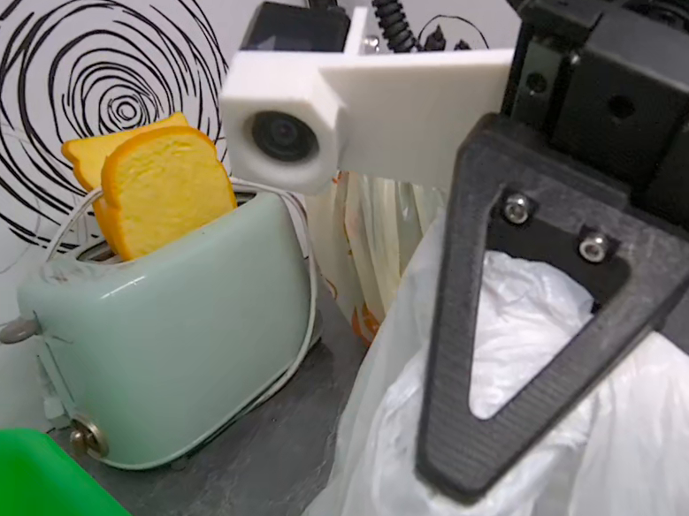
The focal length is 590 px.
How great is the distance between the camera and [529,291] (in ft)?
0.452

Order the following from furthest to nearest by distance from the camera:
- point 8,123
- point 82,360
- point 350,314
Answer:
point 8,123, point 350,314, point 82,360

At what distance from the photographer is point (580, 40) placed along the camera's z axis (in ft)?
0.428

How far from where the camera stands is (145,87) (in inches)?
28.89

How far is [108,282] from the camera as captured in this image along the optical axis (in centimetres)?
48.4

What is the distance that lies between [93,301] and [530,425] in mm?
417

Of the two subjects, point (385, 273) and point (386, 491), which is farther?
point (385, 273)

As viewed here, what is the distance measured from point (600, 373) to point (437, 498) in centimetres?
4.3

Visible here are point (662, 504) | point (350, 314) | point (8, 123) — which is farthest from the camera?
point (8, 123)

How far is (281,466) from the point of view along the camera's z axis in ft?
1.649

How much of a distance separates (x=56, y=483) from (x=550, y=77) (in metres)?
0.394

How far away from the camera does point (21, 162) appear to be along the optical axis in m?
0.655

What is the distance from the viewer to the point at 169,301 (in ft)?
1.645

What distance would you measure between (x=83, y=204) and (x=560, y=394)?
0.505m

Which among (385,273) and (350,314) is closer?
(385,273)

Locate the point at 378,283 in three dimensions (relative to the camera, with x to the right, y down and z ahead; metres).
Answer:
(0.032, 0.020, 0.498)

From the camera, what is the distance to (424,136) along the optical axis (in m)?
0.177

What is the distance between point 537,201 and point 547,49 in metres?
0.034

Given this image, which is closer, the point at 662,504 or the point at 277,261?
the point at 662,504

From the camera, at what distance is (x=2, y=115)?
63.9 centimetres

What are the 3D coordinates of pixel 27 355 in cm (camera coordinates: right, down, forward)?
(-30.7, 9.3, 67.4)

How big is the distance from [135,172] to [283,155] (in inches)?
13.57

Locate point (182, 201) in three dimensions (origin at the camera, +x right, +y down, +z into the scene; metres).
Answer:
(-0.127, -0.043, 0.531)
